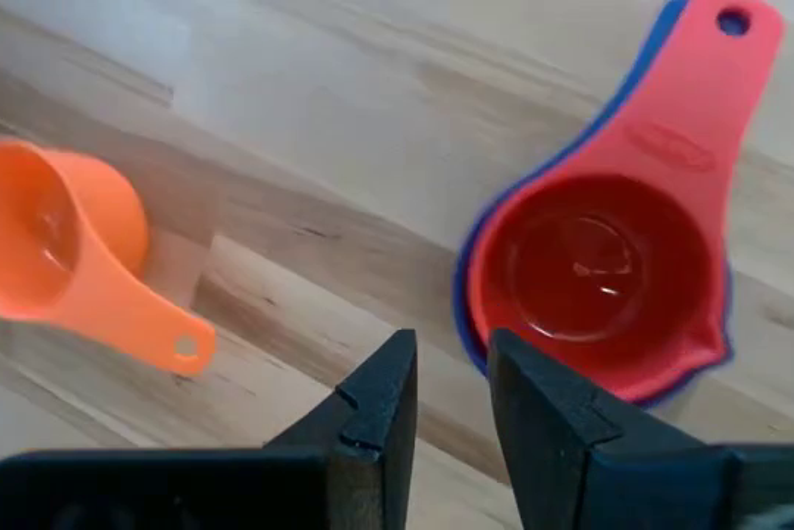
[request] Relative to the red measuring cup at x=597, y=277, is a leftward gripper move in the camera view a move away from or toward it?
a: toward
b: away from
[reply] b
[request] Suppose the red measuring cup at x=597, y=277 and the handle at x=111, y=308 switched positions. On which side of the handle at x=111, y=308 would the red measuring cup at x=597, y=277 then be, left or right?
a: right
b: left
[reply] b
[request] If the camera pans right, does the orange cup at x=38, y=206 leave the frame earlier or later than whatever is at the centre right now?
a: earlier
b: later
[reply] a
